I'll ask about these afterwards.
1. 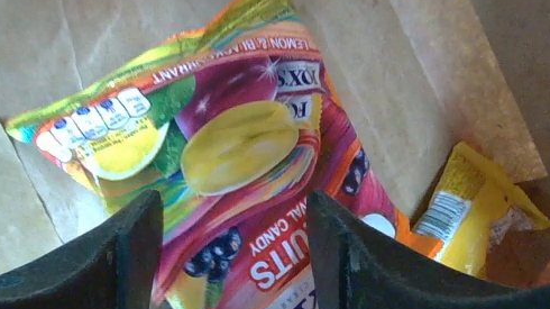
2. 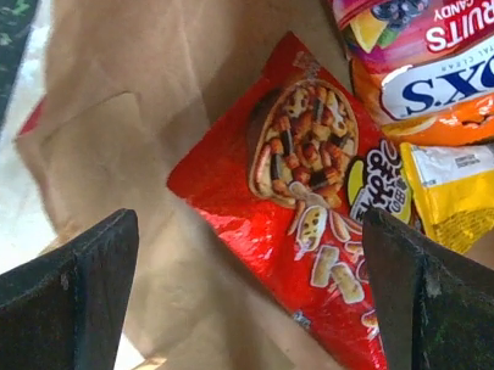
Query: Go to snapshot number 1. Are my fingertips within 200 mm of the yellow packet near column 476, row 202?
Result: Yep
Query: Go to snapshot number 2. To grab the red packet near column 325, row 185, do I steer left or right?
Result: Right
